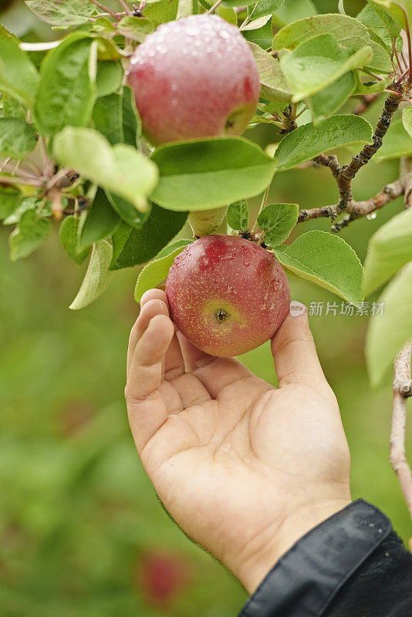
Measured from the camera, the green leaf at (211, 173) is 430 millimeters away.
The range from the camera to pixel (99, 112) is 429 millimeters.
The depth of pixel (176, 483) is 585 millimeters.
A string stretched from pixel (214, 332) to the green leaf at (211, 173) would measure 170 millimeters.
The distance between the lens and pixel (214, 332) is 578 millimeters.
